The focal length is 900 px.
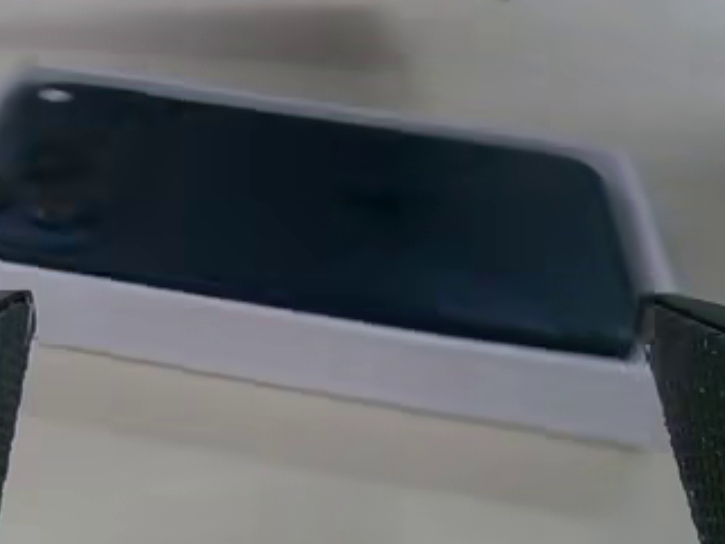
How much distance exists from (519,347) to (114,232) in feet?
0.290

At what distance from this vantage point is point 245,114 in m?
0.237

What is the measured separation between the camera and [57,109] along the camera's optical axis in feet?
0.747

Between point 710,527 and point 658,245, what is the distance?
144mm

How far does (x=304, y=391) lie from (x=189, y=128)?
0.081 meters

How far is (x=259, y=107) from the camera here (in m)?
0.241

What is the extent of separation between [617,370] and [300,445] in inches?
2.53

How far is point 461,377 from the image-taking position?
18.5 cm

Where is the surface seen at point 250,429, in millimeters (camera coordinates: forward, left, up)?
(180, 23, -32)

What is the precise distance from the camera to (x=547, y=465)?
0.603 feet

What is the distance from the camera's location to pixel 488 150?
24.0cm

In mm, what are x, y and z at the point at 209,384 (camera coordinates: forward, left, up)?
(188, 32, -24)

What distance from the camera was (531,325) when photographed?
0.187 m

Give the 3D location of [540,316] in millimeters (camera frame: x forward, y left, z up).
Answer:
(189, -36, -9)

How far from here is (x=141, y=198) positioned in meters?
0.203

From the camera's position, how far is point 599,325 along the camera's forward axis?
190mm
